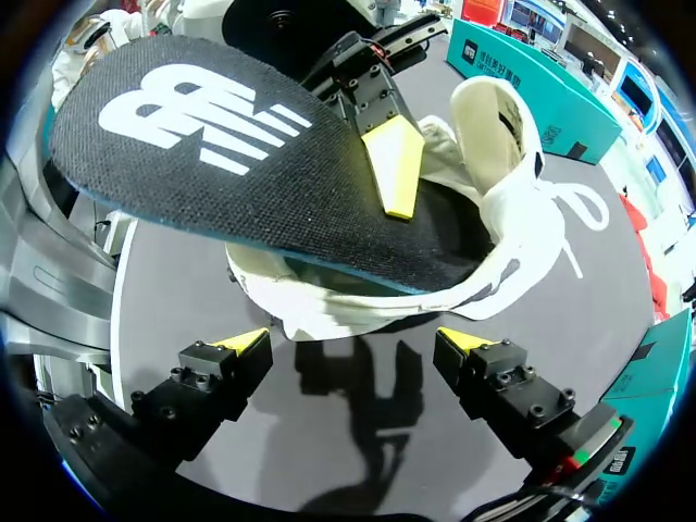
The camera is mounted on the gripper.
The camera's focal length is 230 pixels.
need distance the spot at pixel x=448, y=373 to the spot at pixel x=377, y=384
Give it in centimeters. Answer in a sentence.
The direct distance between the spot at pixel x=448, y=373 and the spot at pixel x=377, y=384 works out to 8.8 cm.
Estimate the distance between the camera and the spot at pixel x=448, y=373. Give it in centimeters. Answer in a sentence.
From where the picture was taken, the spot at pixel x=448, y=373 is about 8.6 cm away.
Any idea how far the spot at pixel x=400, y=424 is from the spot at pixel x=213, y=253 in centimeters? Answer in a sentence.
The 3D distance between the spot at pixel x=400, y=424 and the spot at pixel x=213, y=253 comes to 23.4 cm.
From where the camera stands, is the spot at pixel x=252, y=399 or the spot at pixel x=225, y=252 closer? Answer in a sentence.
Between the spot at pixel x=252, y=399 and the spot at pixel x=225, y=252, the lens is nearest to the spot at pixel x=252, y=399.
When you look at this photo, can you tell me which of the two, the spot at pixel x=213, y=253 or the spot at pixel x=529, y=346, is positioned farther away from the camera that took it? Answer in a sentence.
Given the spot at pixel x=213, y=253 and the spot at pixel x=529, y=346, the farther one from the lens is the spot at pixel x=213, y=253.
